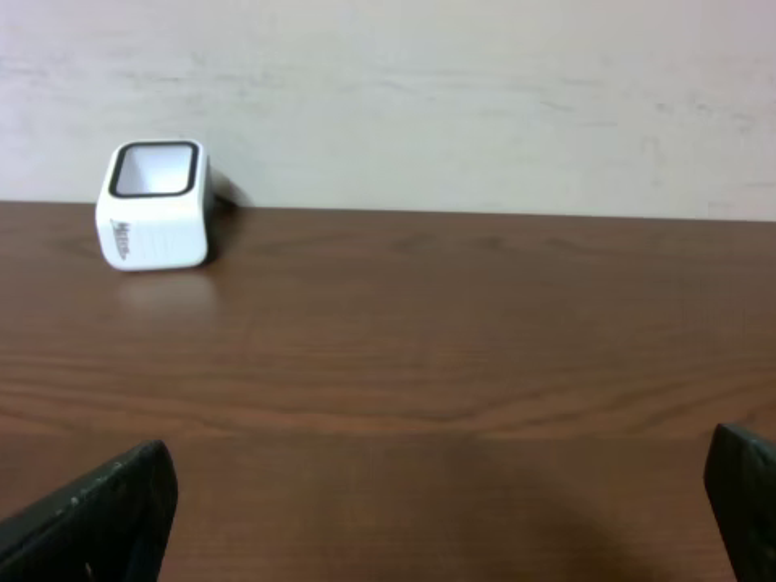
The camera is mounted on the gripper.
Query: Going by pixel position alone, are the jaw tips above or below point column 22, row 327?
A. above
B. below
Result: B.
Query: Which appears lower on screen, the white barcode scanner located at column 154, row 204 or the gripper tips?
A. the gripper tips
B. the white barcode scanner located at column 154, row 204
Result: A.
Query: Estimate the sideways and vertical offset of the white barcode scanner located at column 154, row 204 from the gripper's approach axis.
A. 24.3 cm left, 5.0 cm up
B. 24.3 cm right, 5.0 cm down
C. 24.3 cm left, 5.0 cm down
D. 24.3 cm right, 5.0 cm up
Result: C.
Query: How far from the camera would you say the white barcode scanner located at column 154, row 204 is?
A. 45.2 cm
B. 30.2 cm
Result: A.
